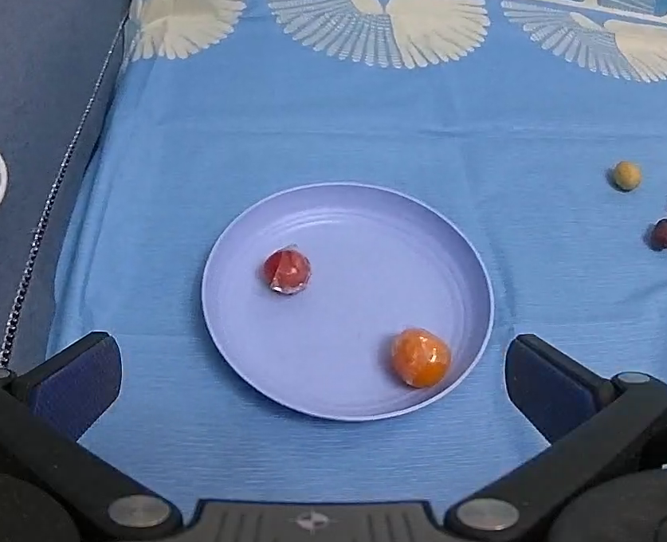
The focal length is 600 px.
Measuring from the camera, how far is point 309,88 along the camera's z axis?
22.95 inches

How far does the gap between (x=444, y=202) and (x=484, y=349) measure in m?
0.149

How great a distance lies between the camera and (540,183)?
51.4 cm

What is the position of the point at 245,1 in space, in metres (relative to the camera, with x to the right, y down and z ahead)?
(-0.106, -0.322, 0.654)

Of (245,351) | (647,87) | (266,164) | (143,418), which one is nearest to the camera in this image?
(143,418)

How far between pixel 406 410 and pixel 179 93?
0.393 m

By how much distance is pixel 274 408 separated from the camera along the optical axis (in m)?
0.370

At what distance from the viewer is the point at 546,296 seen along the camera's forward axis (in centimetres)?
43.5

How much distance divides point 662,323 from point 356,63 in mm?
408

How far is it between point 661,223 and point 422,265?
0.762ft

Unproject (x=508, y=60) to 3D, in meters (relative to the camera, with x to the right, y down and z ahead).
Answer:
(0.204, -0.238, 0.631)

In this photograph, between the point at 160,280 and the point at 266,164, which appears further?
the point at 266,164

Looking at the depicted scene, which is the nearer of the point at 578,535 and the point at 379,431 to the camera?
the point at 578,535

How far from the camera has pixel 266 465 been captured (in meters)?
0.348

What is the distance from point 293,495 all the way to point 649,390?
0.280 m

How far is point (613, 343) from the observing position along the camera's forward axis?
1.345 ft

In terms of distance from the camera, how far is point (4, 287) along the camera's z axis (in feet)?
1.092

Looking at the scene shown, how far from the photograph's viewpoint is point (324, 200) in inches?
18.21

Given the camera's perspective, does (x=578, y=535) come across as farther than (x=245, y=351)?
No

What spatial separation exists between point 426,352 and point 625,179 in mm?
288

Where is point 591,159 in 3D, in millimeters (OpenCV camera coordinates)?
(256, -105, 539)

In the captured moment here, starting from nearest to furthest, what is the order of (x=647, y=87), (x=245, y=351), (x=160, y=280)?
(x=245, y=351), (x=160, y=280), (x=647, y=87)

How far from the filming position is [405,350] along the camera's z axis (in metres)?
0.374
